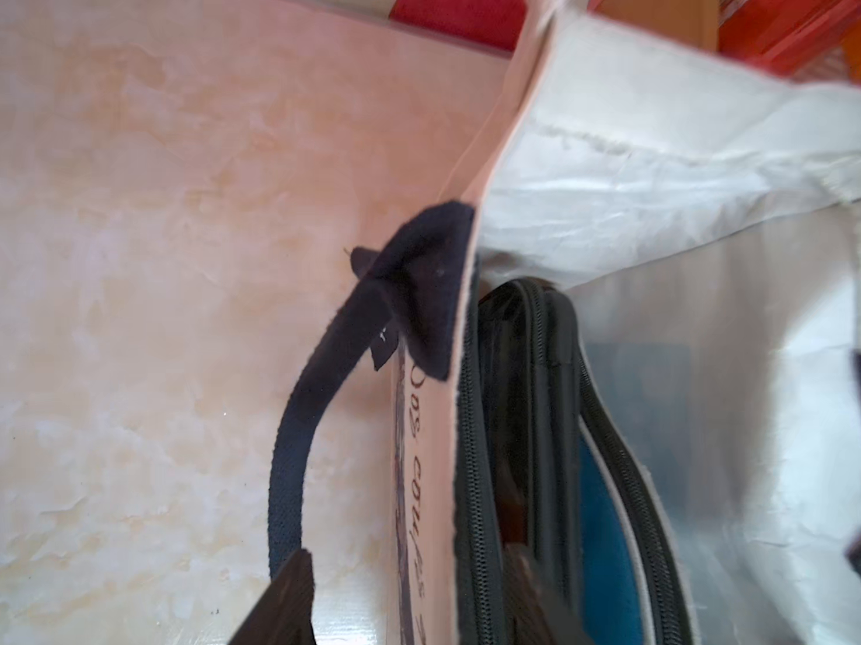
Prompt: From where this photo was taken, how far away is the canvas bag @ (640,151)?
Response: 4.4 inches

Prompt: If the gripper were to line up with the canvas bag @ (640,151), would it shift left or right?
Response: Right

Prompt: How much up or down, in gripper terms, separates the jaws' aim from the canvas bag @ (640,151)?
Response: Up: 3.3 inches

